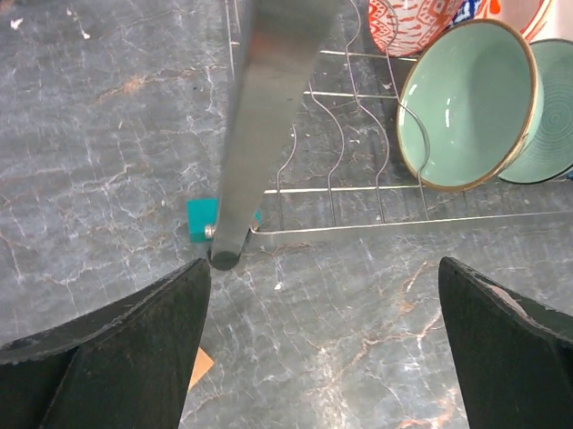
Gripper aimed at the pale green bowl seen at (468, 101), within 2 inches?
no
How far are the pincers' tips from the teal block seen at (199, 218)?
approx. 160 millimeters
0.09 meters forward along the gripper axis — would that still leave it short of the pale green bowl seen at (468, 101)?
yes
